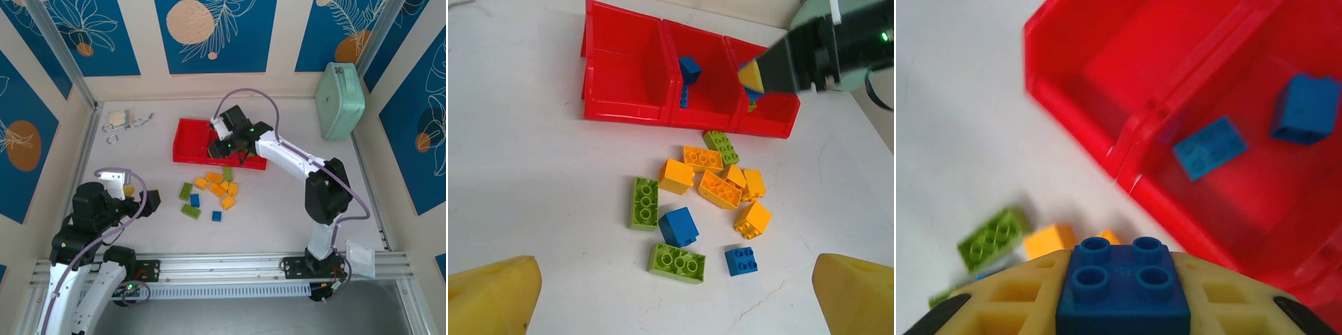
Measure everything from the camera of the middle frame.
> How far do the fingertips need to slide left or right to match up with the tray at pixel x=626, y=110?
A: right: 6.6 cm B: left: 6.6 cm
B
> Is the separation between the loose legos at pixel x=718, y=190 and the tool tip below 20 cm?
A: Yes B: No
B
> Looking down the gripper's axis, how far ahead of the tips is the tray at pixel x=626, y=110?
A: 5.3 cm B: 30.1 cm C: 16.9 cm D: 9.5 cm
B
